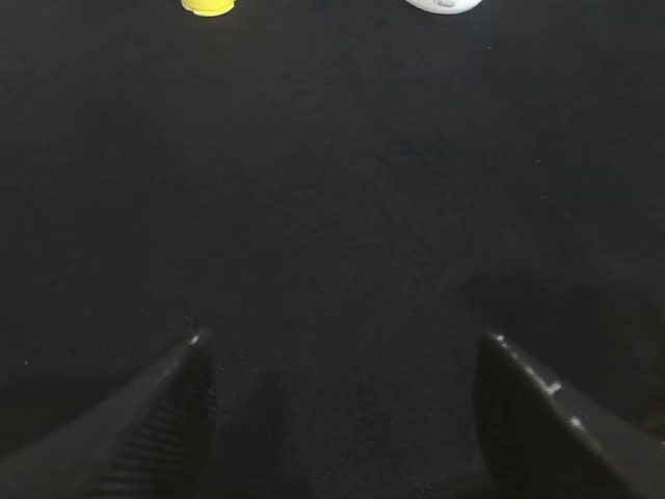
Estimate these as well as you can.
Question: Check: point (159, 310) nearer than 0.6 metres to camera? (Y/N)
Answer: Y.

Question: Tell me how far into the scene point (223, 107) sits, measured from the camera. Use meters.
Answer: Approx. 0.349 metres.

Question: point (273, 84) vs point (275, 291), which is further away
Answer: Point (273, 84).

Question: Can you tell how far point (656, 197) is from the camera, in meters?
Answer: Approx. 0.314 metres.

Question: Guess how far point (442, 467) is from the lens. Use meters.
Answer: Approx. 0.230 metres.

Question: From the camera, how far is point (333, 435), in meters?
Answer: Approx. 0.237 metres.

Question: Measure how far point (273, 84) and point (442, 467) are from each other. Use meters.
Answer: Approx. 0.263 metres.

